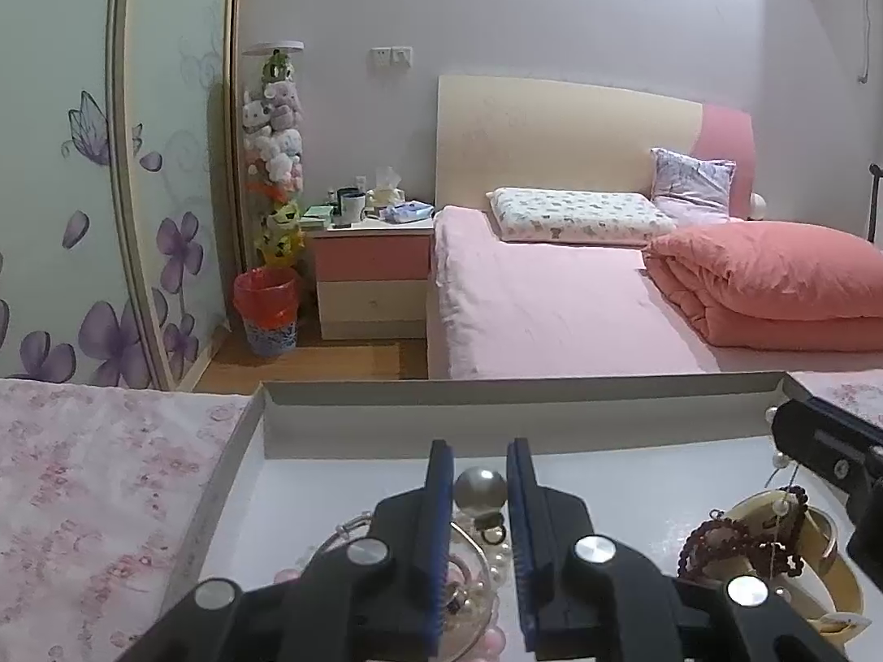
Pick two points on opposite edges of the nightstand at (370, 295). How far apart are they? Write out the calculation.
Physical size: about 46.6 cm
Edges: (369, 219), (371, 339)
Size in pixels = sqrt((371 - 369)^2 + (339 - 219)^2) = 120 px
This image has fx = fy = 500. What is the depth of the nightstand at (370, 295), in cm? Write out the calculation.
Depth = focal length * physical size / size in pixels = 500 * 46.6 / 120 = 194.2 cm
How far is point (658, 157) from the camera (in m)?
1.959
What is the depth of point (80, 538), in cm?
17.0
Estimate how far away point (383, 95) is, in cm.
187.4
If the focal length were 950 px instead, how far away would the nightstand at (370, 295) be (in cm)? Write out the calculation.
Depth = focal length * physical size / size in pixels = 950 * 46.6 / 120 = 368.9 cm
